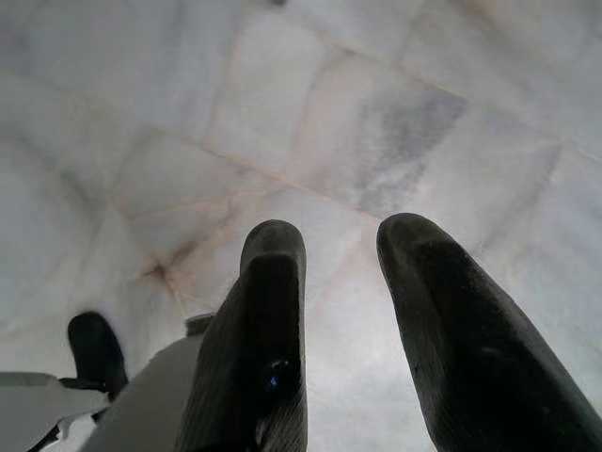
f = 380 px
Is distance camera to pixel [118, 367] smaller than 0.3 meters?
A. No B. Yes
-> A.
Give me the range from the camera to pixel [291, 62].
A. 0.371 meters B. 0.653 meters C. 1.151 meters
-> B.
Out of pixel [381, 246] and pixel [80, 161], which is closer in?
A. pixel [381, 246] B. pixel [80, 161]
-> A.
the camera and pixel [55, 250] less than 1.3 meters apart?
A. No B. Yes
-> B.
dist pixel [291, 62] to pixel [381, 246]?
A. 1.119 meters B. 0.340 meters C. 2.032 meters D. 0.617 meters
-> D.
